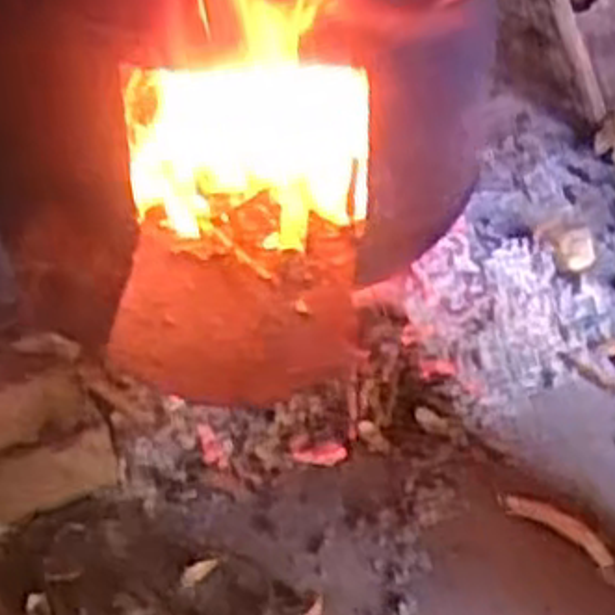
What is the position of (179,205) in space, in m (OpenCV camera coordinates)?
(-0.087, -0.069, 0.877)

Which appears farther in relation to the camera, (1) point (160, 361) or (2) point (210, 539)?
(2) point (210, 539)

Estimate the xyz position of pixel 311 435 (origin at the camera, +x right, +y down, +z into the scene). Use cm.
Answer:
(0.3, 9.7, 97.6)

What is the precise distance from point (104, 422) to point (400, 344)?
23.8 centimetres

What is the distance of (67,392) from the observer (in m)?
0.873

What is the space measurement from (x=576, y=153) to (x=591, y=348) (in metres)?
0.261

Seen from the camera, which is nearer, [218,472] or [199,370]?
[199,370]

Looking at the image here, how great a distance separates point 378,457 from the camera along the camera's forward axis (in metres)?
0.974

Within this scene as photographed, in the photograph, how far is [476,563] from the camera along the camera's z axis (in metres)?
0.904

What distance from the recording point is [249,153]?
87.1cm

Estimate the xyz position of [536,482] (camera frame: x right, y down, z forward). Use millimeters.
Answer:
(168, 129, 962)

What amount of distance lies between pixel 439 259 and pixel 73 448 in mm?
329

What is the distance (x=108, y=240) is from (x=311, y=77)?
0.285m

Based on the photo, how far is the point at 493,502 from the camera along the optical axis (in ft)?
3.088

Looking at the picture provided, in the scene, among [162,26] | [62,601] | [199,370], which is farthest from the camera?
[62,601]

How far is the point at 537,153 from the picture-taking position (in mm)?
1247

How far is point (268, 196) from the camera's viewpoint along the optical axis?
2.962ft

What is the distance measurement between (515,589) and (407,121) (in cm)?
33.3

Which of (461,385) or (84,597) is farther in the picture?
(461,385)

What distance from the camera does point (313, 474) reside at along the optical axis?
96.0cm

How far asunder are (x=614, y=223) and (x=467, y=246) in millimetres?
173

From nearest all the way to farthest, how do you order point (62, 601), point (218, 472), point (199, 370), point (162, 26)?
point (162, 26), point (199, 370), point (62, 601), point (218, 472)

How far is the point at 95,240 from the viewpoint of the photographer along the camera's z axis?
102.1 cm
